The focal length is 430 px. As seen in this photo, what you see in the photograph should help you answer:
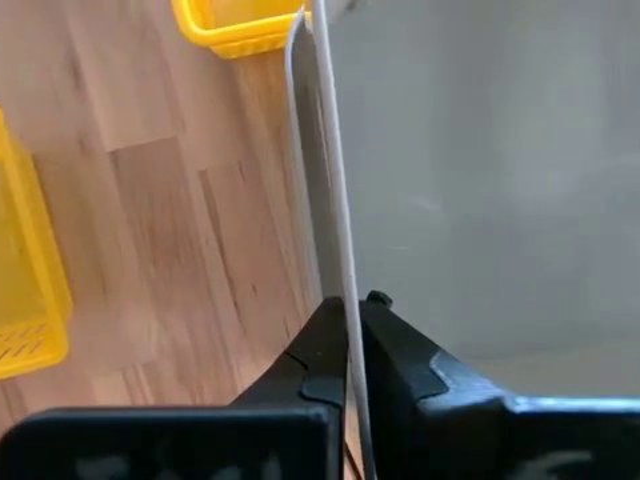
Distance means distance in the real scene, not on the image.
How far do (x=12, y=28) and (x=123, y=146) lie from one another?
7.9 cm

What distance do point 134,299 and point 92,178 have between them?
0.070 meters

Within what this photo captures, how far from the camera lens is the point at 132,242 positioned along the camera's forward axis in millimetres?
239

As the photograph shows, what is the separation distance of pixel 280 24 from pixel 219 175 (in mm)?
109

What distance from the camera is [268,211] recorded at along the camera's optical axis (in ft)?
0.841

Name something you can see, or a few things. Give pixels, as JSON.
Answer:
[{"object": "translucent grey-white plastic mesh basket", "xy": [515, 174]}]

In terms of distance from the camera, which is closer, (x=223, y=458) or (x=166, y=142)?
(x=223, y=458)

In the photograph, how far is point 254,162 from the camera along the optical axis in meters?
0.253

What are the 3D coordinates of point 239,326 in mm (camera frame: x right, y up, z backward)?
(-48, -51, -256)

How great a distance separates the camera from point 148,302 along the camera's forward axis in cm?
24.3

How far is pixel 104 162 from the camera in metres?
0.234

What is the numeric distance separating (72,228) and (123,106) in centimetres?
7.3

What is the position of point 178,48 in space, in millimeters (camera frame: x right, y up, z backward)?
(-79, 107, -239)

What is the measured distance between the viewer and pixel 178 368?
0.249 meters

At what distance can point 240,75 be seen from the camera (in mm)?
248

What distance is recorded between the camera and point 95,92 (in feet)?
0.756

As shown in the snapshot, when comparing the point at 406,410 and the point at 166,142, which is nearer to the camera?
the point at 406,410

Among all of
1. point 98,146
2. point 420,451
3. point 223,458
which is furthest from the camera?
point 98,146
